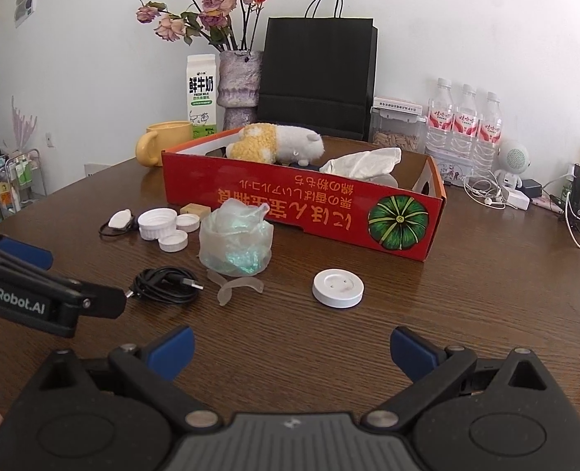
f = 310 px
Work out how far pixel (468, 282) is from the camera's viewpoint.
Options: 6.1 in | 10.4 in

10.4 in

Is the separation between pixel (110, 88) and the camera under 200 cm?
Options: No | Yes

Yes

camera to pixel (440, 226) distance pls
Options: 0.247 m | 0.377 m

0.377 m

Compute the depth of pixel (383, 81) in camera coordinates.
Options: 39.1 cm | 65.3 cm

65.3 cm

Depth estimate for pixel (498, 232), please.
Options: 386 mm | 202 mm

386 mm

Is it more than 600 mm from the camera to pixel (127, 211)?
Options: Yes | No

No

